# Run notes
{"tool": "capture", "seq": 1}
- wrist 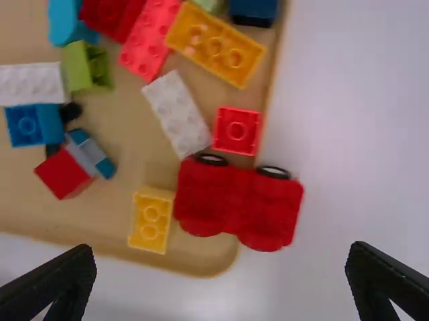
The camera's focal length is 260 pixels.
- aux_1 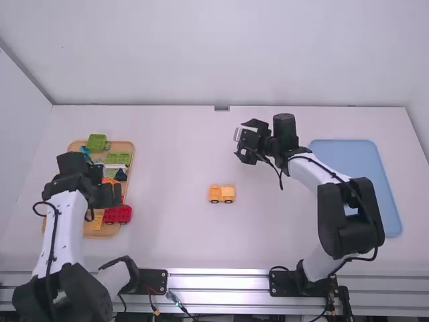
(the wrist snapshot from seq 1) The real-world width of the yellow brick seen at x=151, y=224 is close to 32 millimeters.
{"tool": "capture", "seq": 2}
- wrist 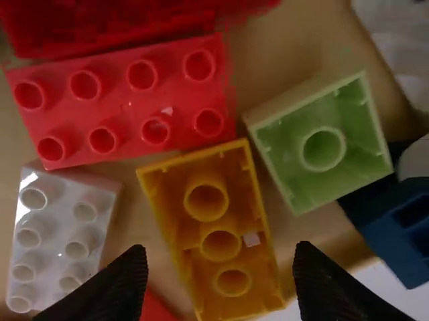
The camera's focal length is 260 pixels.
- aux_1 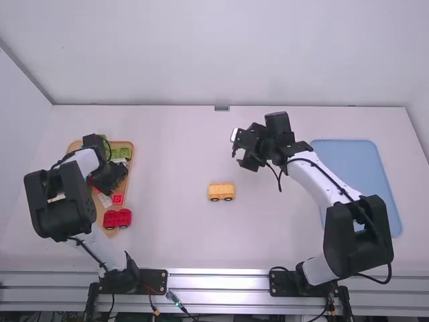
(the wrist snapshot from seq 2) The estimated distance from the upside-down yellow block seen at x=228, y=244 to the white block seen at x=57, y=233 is 63 millimeters.
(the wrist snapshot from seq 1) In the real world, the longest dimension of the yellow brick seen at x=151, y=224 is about 52 millimeters.
